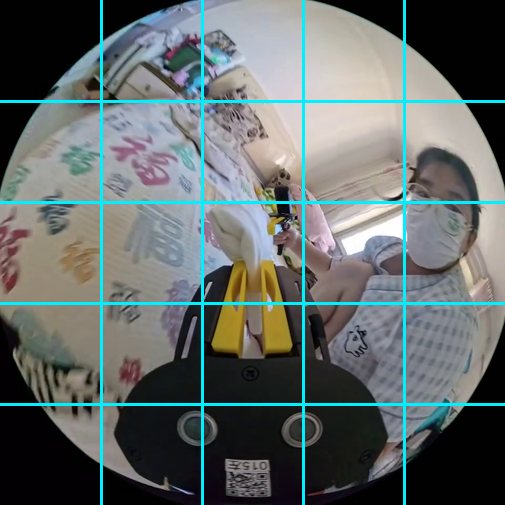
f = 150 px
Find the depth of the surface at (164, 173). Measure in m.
0.40m

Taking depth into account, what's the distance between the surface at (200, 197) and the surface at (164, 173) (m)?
0.18m

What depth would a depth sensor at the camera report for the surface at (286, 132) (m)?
1.59m

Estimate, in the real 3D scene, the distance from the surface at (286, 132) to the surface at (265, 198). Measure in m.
1.19m

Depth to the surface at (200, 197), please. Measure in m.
0.56m

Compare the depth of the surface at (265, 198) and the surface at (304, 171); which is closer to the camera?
The surface at (265, 198)

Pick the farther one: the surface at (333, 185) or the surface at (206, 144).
The surface at (333, 185)

